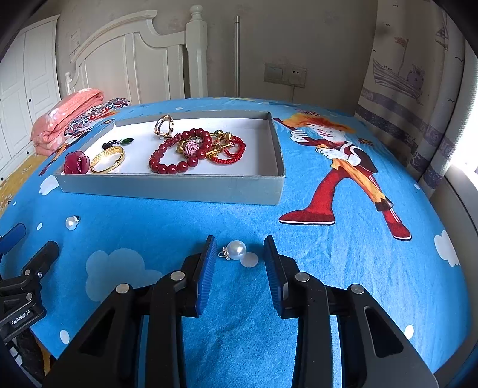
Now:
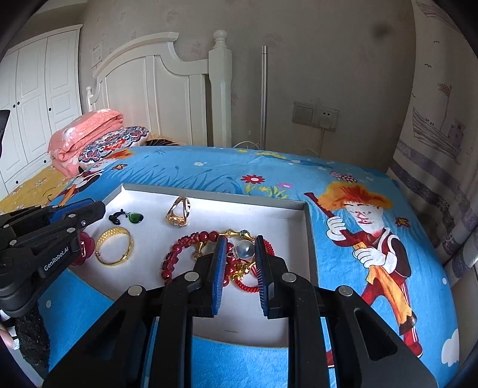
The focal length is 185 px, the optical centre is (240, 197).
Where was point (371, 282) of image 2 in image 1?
[336, 168]
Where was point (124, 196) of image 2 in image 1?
[115, 131]
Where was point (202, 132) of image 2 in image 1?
[180, 96]
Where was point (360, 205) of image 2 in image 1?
[322, 127]
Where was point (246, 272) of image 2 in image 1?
[220, 151]
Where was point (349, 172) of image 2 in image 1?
[313, 110]
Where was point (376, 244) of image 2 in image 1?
[338, 148]
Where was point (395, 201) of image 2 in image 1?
[358, 129]
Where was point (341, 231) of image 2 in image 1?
[303, 138]
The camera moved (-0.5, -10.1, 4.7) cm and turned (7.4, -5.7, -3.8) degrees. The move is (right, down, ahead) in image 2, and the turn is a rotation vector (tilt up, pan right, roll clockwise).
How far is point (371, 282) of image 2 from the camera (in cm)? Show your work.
Same point in image 1: (336, 168)
Lens distortion: too large to triangulate
Depth ~ 15.6 cm
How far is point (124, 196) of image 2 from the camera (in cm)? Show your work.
Same point in image 1: (115, 131)
Lens distortion: too large to triangulate
Depth ~ 26.6 cm
